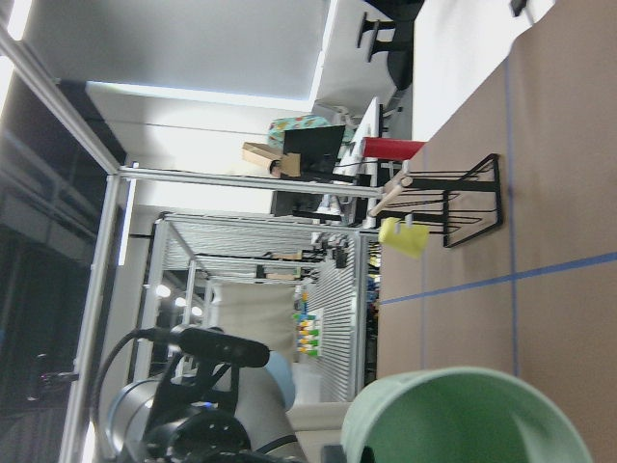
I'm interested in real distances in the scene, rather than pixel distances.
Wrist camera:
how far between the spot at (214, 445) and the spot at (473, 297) About 76 cm.
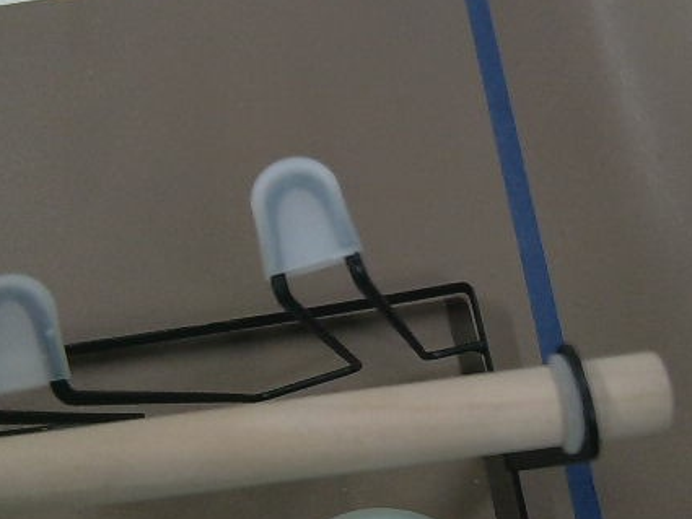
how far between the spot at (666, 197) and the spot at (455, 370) About 12 cm.
